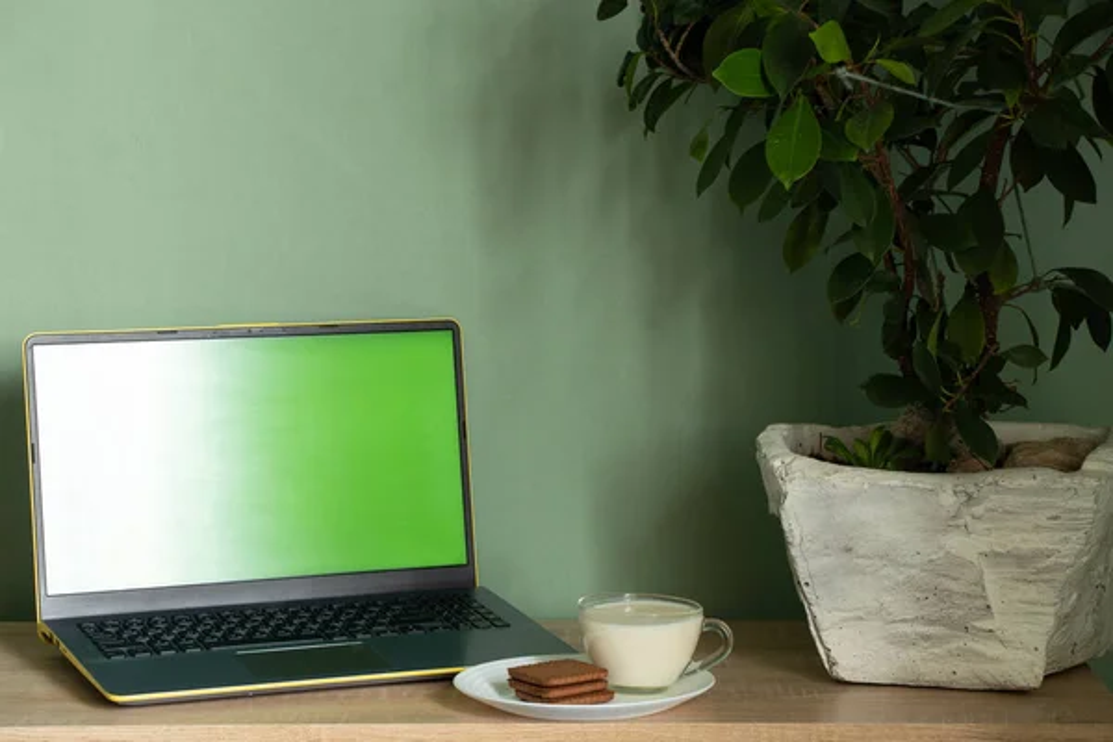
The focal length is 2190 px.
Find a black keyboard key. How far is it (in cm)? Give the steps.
Location: (262, 644)
Edges: (208, 646), (321, 640)
Size in the image = √((321 − 208)² + (646 − 640)²) = 113 px
Physical size ≈ 8.4 cm
Distance = focal length × physical size ÷ size in the image = 2190 × 8.4 ÷ 113 = 162.8 cm
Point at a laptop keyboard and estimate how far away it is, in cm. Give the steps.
Location: (286, 624)
Edges: (86, 635), (509, 624)
Size in the image = √((509 − 86)² + (635 − 624)²) = 423 px
Physical size ≈ 32.5 cm
Distance = focal length × physical size ÷ size in the image = 2190 × 32.5 ÷ 423 = 168.3 cm
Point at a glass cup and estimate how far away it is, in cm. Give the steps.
Location: (648, 639)
Edges: (581, 629), (731, 648)
Size in the image = √((731 − 581)² + (648 − 629)²) = 151 px
Physical size ≈ 10.6 cm
Distance = focal length × physical size ÷ size in the image = 2190 × 10.6 ÷ 151 = 153.7 cm
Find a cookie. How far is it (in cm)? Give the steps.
Location: (559, 689)
Edges: (511, 687), (605, 689)
Size in the image = √((605 − 511)² + (689 − 687)²) = 94 px
Physical size ≈ 6.5 cm
Distance = focal length × physical size ÷ size in the image = 2190 × 6.5 ÷ 94 = 151.4 cm
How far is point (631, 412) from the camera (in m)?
1.868
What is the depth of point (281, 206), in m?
1.845
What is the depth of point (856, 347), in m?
1.861
